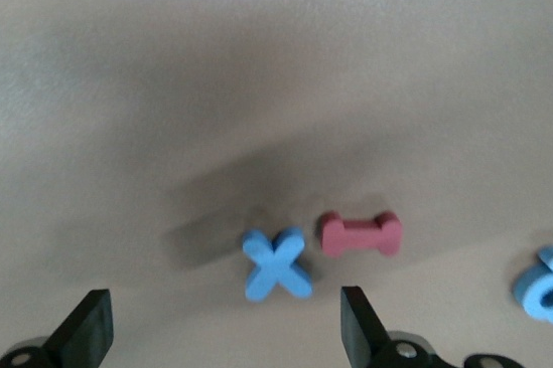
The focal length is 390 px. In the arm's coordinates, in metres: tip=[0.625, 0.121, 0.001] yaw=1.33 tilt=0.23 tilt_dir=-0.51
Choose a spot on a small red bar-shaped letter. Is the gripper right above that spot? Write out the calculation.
Small red bar-shaped letter: pixel (361, 234)
Where the gripper would land: (230, 273)
Error right in the image ≈ 0.054 m
Error up in the image ≈ 0.026 m
Image right, in the arm's axes = (cos(yaw), sin(yaw)) = (cos(1.33), sin(1.33)) = (0.238, 0.971)
Image up, in the arm's axes = (-sin(yaw), cos(yaw)) = (-0.971, 0.238)
Move = error right * image right + error up * image up = 0.054 * (0.238, 0.971) + 0.026 * (-0.971, 0.238) = (-0.012, 0.059) m
New position = tip + move = (0.625, 0.121) + (-0.012, 0.059) = (0.613, 0.180) m
Distance to move = sqrt((-0.012)^2 + 0.059^2) = 0.060 m
Lined up (within 0.02 m)? 0.060 >= 0.02, so no
